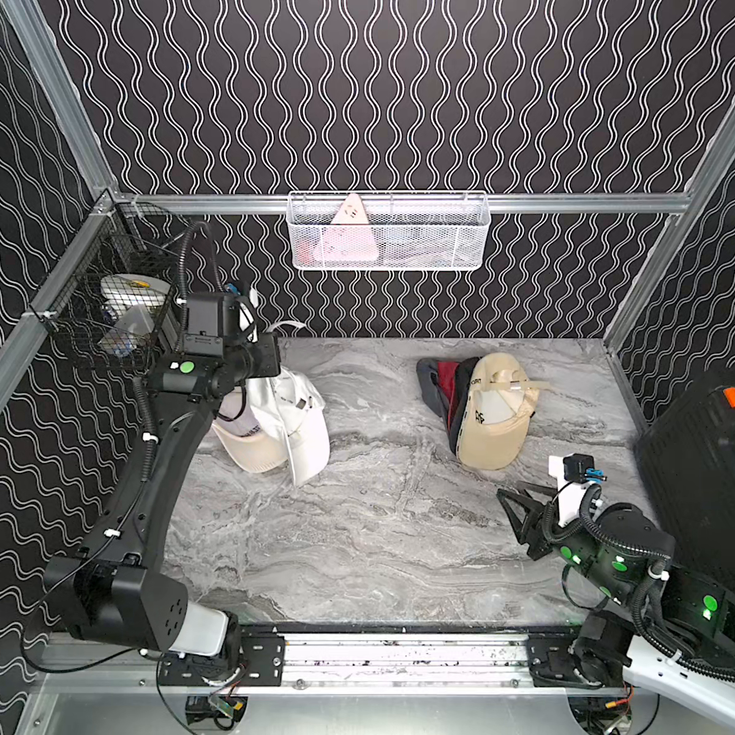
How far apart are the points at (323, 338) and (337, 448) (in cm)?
36.4
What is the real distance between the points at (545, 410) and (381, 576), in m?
0.544
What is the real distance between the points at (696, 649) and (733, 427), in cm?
41.8
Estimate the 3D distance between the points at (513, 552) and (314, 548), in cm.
38.4
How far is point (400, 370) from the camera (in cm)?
116.6
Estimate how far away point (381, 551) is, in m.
0.881
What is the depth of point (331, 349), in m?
1.220
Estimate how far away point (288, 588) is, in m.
0.838
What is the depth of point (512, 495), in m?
0.644
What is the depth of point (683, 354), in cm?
98.3
